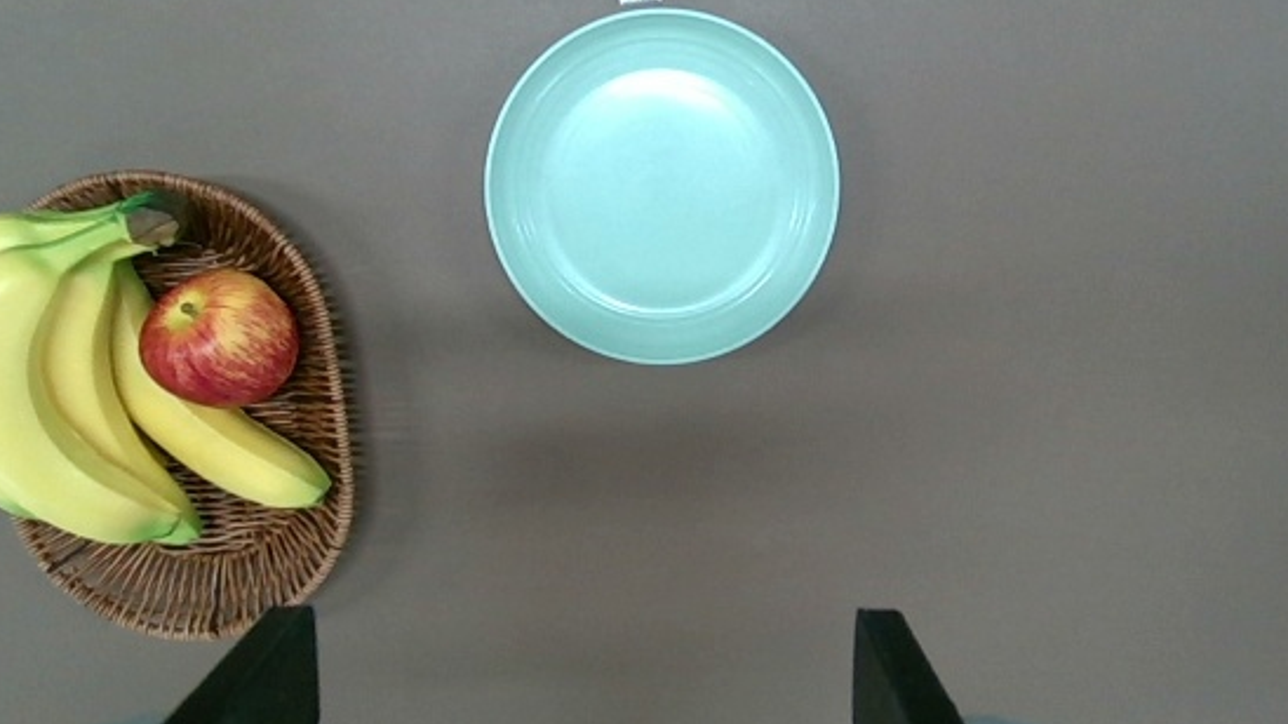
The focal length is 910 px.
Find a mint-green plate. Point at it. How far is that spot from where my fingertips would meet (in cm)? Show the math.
Where the fingertips would meet: at (589, 627), depth ≈ 16.4 cm
Mint-green plate: at (663, 156), depth ≈ 52.4 cm
Ahead = object depth - fingertip depth = 52.4 - 16.4 = 36.0 cm
Right of the fingertips ≈ 2.0 cm
Down from the fingertips ≈ -13.5 cm
Distance = √(ahead² + right² + down²) = √(36.0² + 2.0² + (-13.5)²) = 38.5 cm
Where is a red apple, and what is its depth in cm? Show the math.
Location: (219, 342)
Opposite edges: (170, 291), (271, 392)
Apparent size = √((271 - 170)² + (392 - 291)²) = 143 px
Physical size ≈ 7.6 cm
Depth = focal length × physical size / apparent size = 910 × 7.6 / 143 = 48.4 cm
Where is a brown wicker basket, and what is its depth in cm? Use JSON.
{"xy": [255, 560], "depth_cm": 56.1}
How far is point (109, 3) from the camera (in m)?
0.514
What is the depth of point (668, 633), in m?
0.578
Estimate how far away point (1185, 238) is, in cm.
53.7
